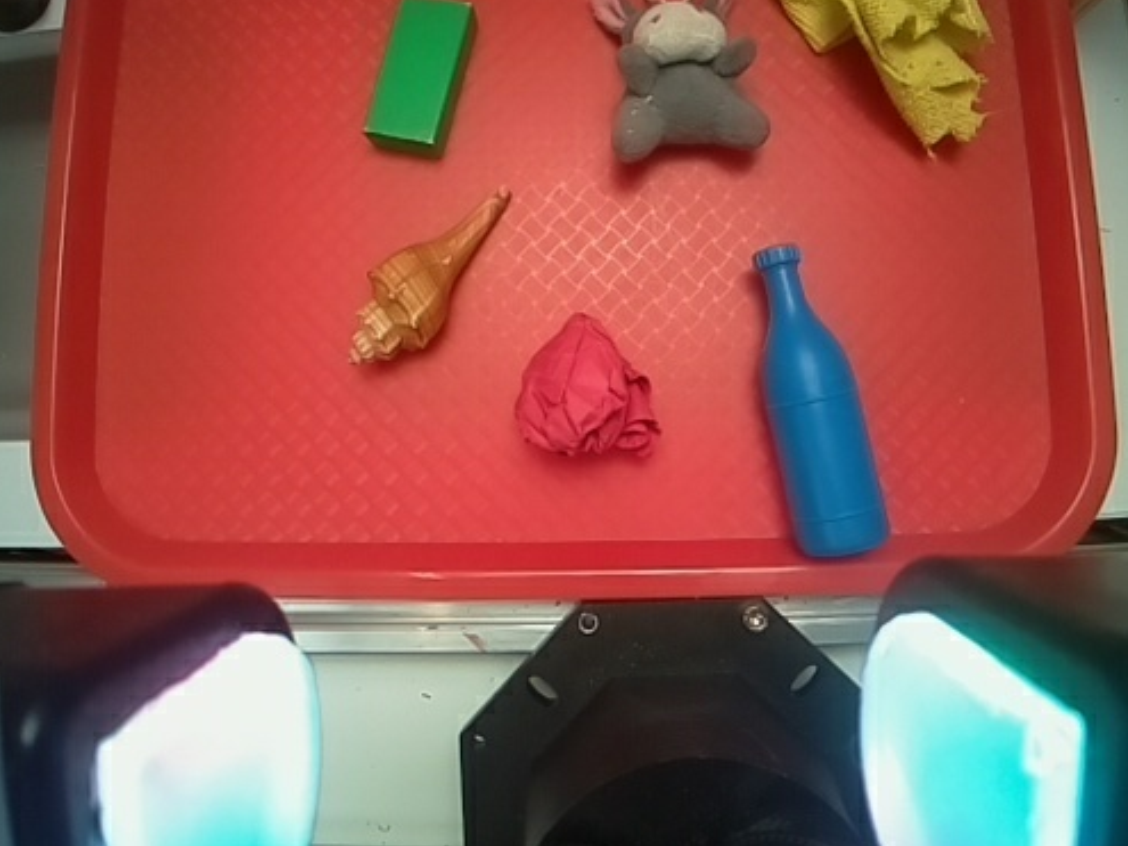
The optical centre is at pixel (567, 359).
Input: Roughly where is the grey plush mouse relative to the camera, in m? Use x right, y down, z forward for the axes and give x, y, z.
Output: (0.043, -0.104, 0.272)
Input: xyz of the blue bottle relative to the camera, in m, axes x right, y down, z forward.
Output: (0.088, 0.018, 0.265)
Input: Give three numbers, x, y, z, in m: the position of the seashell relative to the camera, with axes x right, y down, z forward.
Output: (-0.054, -0.030, 0.287)
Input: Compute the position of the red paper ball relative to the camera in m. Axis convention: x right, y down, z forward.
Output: (0.008, 0.010, 0.273)
